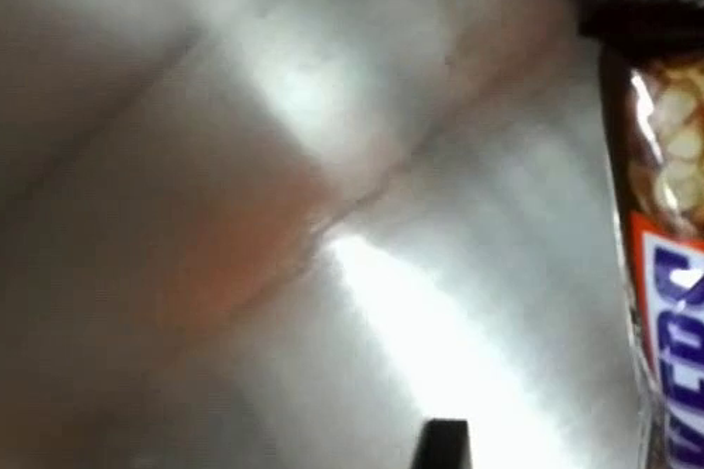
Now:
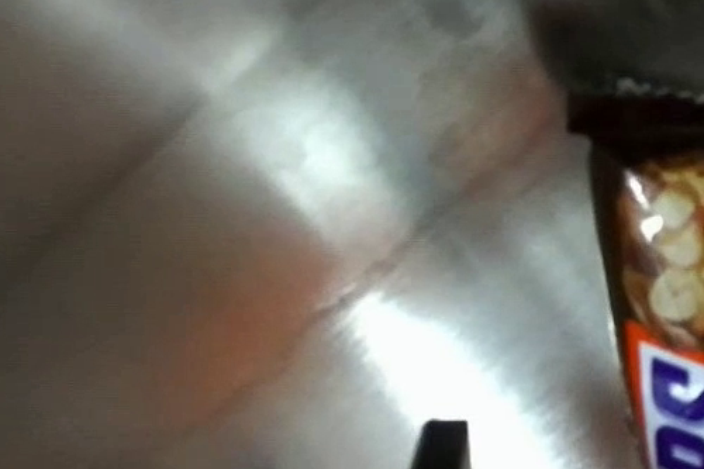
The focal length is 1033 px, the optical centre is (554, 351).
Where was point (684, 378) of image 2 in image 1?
[685, 264]
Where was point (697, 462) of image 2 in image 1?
[695, 344]
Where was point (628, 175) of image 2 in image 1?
[634, 74]
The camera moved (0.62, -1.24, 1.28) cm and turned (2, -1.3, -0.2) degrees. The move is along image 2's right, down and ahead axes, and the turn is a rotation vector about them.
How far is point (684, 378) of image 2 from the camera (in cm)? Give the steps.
In image 1: (685, 264)
Lens distortion: small
Without the rotation = (685, 264) rotated by (-2, 1.3, 0.2) degrees = (709, 301)
Shift in y = 301 − 378 = -77 px
Pixels from centre = 301 − 351 = -50 px
Depth = (focal length × move down − pixels from centre × move ahead) / shift = (1033 × (-1.24) − (-50) × 1.28) / (-77) = (-1280.92 − (-64)) / (-77) = -1216.92 / (-77) = 15.8 cm
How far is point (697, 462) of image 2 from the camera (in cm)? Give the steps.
In image 1: (695, 344)
Lens distortion: small
Without the rotation = (695, 344) rotated by (-2, 1.3, 0.2) degrees = (719, 381)
Shift in y = 381 − 462 = -81 px
Pixels from centre = 381 − 351 = 30 px
Depth = (focal length × move down − pixels from centre × move ahead) / shift = (1033 × (-1.24) − 30 × 1.28) / (-81) = (-1280.92 − 38.4) / (-81) = -1319.32 / (-81) = 16.3 cm
